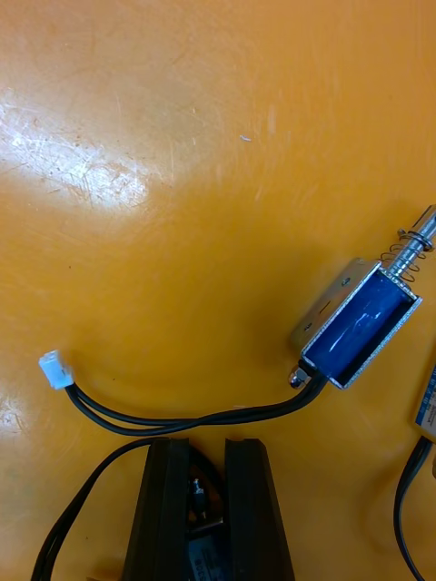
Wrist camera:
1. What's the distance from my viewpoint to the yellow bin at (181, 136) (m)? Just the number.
0.089
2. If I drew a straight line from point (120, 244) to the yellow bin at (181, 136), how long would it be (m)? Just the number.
0.031
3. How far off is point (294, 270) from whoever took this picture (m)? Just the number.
0.096
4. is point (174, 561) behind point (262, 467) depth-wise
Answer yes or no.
No.
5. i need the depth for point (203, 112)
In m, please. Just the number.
0.089
